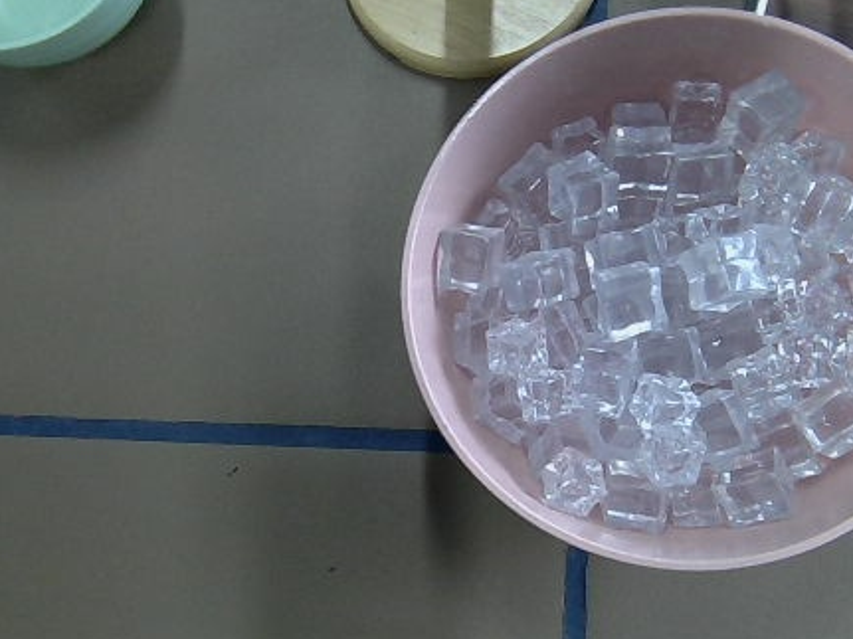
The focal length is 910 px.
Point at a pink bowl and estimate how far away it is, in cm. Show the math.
Pixel: (626, 60)
Opposite edges: (696, 8), (696, 568)
Size in pixels = 568 − 8 = 560 px
True size ≈ 20.3 cm
Depth = focal length × true size ÷ size in pixels = 910 × 20.3 ÷ 560 = 33.0 cm
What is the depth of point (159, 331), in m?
0.441
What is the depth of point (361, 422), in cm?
42.7
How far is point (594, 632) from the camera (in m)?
0.406
